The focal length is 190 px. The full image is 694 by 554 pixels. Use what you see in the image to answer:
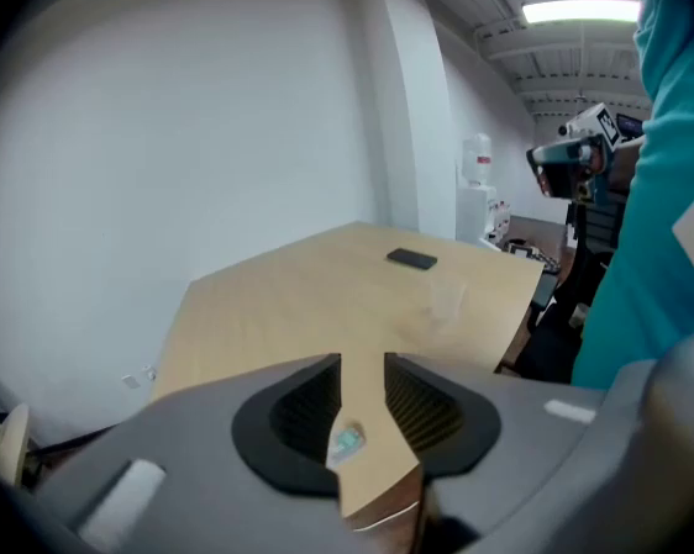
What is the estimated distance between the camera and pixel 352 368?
0.292 metres

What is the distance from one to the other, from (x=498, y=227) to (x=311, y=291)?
2590mm

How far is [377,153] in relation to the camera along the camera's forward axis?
104.3 cm

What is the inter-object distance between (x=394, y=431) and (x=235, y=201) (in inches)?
38.40

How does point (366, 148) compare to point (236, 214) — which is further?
point (366, 148)

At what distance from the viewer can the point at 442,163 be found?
1039mm

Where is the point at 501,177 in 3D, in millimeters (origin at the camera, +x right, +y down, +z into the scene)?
(2368, -1526, 2094)

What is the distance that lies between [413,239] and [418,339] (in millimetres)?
487

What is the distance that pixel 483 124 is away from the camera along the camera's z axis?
5.013 ft

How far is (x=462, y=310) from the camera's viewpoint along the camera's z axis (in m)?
0.337

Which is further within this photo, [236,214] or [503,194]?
[503,194]

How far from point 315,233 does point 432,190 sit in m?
0.810

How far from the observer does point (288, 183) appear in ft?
2.824

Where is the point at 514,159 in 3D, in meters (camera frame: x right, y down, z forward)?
(2.947, -2.067, 2.210)

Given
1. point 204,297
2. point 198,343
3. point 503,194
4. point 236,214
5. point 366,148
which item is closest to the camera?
point 198,343

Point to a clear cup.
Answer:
[447, 301]

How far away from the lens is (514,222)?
2477mm

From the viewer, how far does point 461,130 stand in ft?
4.527

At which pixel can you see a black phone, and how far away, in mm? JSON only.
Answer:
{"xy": [411, 259], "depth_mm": 547}
